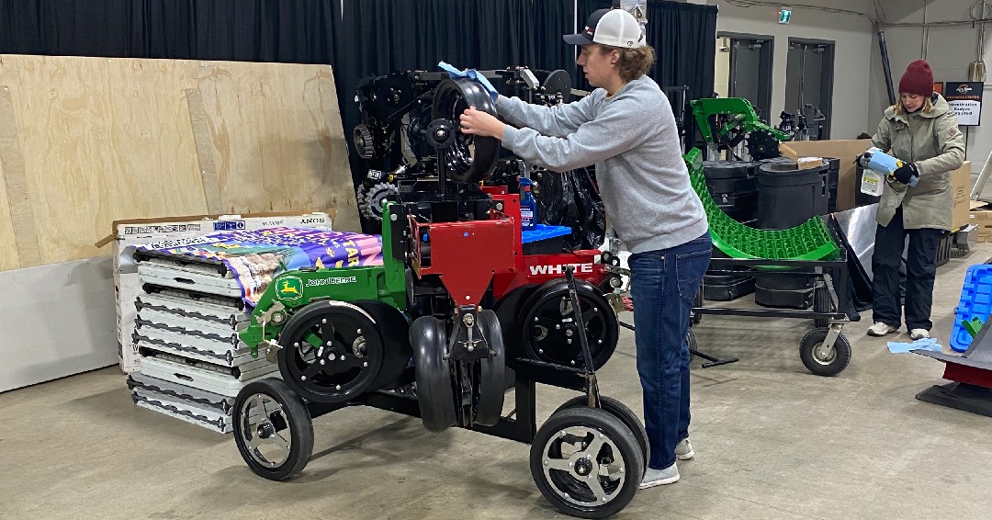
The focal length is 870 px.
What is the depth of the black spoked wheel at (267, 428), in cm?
317.2
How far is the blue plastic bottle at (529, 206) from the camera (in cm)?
531.6
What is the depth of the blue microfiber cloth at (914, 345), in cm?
405.5
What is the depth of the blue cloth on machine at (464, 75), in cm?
296.1
